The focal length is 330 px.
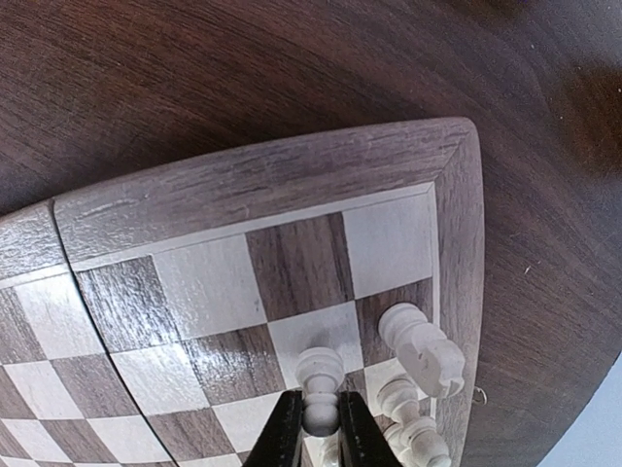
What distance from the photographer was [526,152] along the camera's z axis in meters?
0.14

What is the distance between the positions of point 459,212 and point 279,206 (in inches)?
2.46

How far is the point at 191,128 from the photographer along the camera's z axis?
10.6 centimetres

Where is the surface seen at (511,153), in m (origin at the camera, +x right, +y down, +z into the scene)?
(0.094, -0.037, 0.137)

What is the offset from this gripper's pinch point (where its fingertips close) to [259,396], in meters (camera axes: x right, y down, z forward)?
(-0.022, 0.006, 0.018)

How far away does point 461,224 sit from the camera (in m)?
0.11

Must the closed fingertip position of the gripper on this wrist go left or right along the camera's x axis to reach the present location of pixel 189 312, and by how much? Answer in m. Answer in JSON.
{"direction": "left", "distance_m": 0.041}

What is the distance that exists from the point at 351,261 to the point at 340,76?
0.07m

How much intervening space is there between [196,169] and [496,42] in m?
0.14

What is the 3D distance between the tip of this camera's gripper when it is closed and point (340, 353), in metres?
0.02

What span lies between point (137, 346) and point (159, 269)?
0.101ft

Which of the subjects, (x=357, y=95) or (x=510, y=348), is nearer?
(x=357, y=95)

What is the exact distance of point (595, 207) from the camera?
6.39 inches

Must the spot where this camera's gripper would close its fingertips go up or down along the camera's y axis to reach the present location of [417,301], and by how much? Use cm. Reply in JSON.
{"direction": "up", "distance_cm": 2.9}

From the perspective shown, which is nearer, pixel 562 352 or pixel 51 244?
pixel 51 244

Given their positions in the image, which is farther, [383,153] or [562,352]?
[562,352]

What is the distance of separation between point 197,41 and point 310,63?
4.2 cm

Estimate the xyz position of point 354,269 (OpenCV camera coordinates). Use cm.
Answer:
(1.2, 1.2, 10.5)

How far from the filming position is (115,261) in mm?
87

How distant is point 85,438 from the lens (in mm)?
100

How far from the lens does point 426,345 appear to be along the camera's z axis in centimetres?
8.9

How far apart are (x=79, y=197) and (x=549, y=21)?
230 mm

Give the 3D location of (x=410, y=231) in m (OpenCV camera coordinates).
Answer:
(0.031, 0.000, 0.106)

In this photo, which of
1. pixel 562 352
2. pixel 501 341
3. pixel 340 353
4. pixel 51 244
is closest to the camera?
pixel 51 244

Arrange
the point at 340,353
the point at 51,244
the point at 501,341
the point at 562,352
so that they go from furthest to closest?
the point at 562,352, the point at 501,341, the point at 340,353, the point at 51,244

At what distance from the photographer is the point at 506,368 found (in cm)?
17.6

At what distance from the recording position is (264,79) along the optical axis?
10.7 cm
